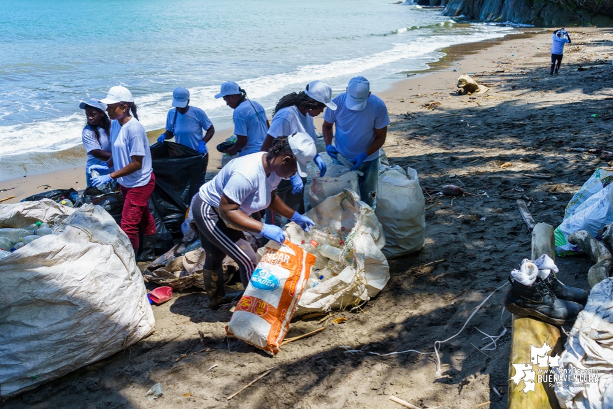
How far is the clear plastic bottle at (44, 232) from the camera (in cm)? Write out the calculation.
Endpoints: (34, 232), (52, 232)
Actual size ≈ 14.9 cm
Size in pixels = 52 − 34 = 18 px
Focal length ≈ 460 px
Depth = focal length × actual size / size in pixels = 460 × 14.9 / 18 = 380.8 cm
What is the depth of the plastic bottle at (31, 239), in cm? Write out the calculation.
Endpoints: (23, 243), (39, 235)
Actual size ≈ 14.3 cm
Size in pixels = √((39 − 23)² + (243 − 235)²) = 18 px
Depth = focal length × actual size / size in pixels = 460 × 14.3 / 18 = 365.4 cm
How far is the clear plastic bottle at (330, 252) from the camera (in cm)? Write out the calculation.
Endpoints: (319, 248), (339, 255)
Actual size ≈ 17.1 cm
Size in pixels = √((339 − 319)² + (255 − 248)²) = 21 px
Depth = focal length × actual size / size in pixels = 460 × 17.1 / 21 = 374.6 cm
